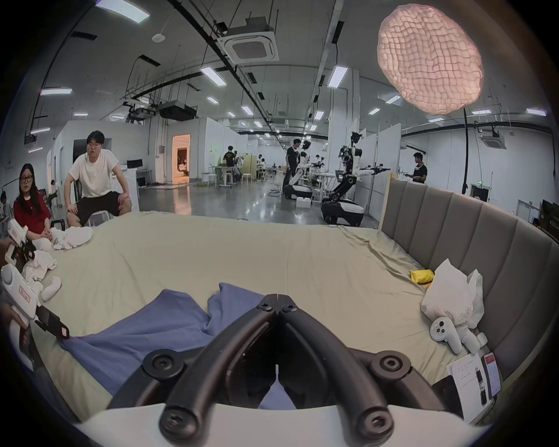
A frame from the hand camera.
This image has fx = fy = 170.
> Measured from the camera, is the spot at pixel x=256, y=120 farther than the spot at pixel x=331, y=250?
Yes
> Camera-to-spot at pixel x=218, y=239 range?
27.7 inches
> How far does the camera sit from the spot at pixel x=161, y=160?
218.7 inches
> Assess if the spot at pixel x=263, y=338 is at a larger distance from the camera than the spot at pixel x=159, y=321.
No
